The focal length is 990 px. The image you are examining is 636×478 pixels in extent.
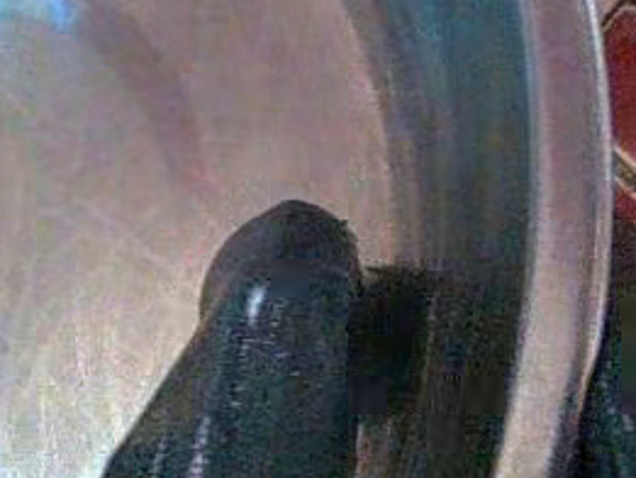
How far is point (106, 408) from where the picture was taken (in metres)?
0.114

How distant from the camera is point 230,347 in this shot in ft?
0.234

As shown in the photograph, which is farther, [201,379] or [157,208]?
[157,208]

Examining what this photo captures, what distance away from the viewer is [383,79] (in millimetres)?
107

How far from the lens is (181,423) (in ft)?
0.220

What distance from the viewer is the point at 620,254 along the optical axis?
0.074 meters

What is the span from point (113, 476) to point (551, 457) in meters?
0.029

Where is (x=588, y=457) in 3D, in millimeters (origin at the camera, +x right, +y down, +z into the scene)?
(18, 14, 64)

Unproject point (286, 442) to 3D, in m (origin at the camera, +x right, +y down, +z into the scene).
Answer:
(-0.002, 0.013, 0.065)

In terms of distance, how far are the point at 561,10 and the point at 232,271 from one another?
0.034 metres

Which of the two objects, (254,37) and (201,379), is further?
(254,37)

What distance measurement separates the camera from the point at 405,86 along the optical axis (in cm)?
10.4

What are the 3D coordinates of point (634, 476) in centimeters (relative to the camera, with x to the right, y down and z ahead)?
(2.0, 1.5, 6.3)

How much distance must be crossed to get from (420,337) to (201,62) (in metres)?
0.051

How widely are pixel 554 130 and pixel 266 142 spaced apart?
0.051 metres

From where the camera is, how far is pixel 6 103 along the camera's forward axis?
0.136m

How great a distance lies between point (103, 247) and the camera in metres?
0.121

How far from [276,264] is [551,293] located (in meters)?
0.022

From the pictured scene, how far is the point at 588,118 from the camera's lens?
0.071m

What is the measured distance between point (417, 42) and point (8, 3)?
7.0 centimetres

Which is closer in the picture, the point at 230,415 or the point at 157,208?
the point at 230,415
